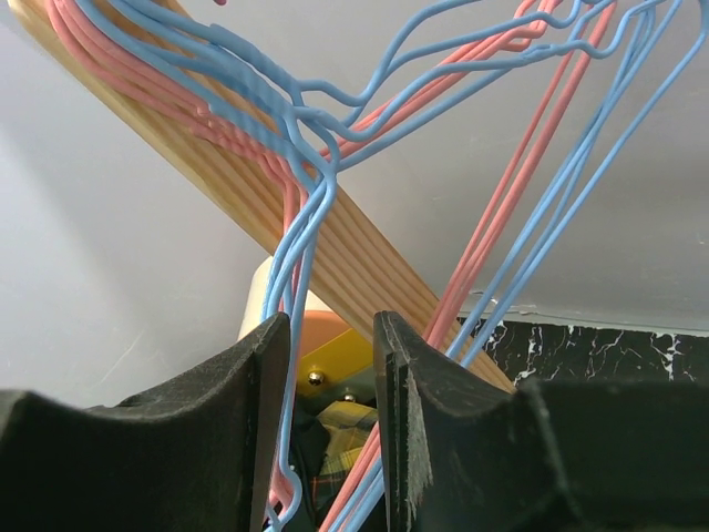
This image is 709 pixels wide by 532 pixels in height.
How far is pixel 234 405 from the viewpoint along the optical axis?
77 millimetres

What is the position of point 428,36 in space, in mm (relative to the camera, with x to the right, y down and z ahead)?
(61, -195, 361)

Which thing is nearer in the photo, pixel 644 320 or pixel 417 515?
pixel 417 515

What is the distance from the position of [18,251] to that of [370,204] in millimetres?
500

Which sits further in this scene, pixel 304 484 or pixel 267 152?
pixel 304 484

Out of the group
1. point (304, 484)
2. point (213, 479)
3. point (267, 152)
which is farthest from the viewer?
point (304, 484)

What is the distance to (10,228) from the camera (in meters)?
0.60

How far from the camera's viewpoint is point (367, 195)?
1.954ft

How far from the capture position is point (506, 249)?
548mm

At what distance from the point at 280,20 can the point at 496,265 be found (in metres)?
0.39

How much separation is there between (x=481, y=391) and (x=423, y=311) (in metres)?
0.18

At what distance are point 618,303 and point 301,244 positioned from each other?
498 mm

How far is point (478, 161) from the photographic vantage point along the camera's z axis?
0.45 metres

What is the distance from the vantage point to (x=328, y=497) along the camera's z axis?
0.45m

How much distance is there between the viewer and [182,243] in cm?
75.0

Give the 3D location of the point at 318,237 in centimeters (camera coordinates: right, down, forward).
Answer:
(-1.7, -1.5, 20.7)

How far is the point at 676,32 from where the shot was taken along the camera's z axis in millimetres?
280

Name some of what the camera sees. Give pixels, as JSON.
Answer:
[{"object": "hanger", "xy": [310, 150]}]
